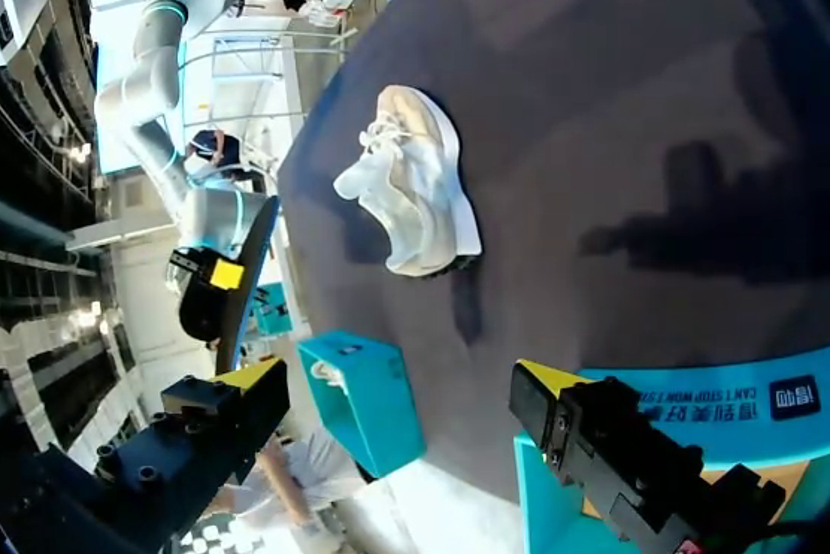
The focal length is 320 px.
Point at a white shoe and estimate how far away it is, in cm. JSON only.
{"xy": [405, 178], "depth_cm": 37.4}
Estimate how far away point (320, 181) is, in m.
0.839
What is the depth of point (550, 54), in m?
0.272
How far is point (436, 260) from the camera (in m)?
0.394
